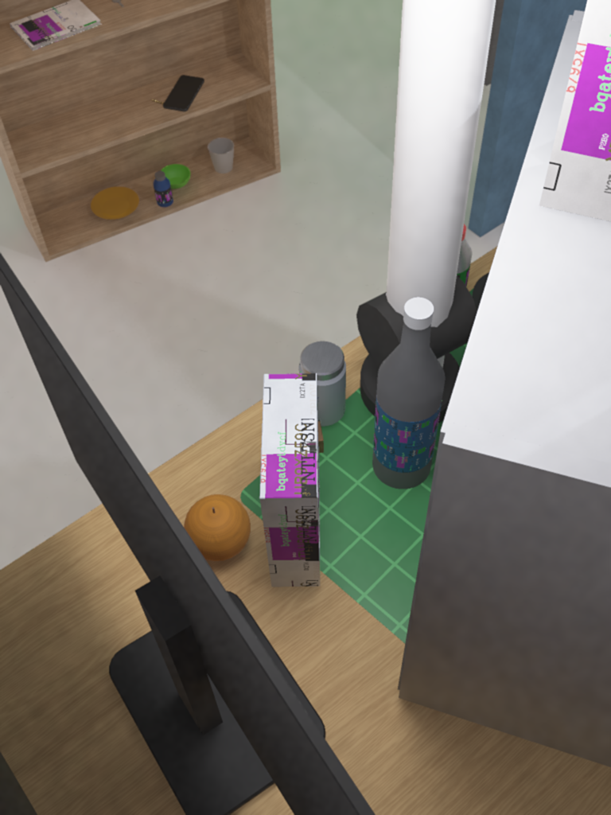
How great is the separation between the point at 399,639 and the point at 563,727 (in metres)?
0.208

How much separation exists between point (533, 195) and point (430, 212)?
0.222 meters

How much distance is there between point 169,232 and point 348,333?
2.126 ft

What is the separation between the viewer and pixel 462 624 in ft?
2.628

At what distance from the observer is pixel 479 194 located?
2524 millimetres

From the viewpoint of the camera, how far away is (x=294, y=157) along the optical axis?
2.858m

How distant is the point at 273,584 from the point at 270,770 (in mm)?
301

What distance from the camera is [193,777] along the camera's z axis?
95.3 cm

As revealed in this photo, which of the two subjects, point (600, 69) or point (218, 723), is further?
point (218, 723)

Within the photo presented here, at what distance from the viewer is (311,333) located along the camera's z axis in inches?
95.90

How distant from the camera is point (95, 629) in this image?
3.485ft

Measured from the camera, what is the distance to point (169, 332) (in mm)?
2451

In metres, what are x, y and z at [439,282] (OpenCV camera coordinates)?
(0.151, -0.142, 1.029)

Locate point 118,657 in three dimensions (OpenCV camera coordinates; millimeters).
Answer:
(-212, 283, 1032)

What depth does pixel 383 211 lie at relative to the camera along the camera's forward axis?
106.50 inches

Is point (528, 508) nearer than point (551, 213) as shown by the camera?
Yes

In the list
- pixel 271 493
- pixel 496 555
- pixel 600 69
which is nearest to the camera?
pixel 600 69

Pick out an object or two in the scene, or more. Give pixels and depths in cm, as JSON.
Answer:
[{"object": "jar", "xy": [328, 379], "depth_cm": 113.7}, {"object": "box", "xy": [290, 479], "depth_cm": 92.8}]
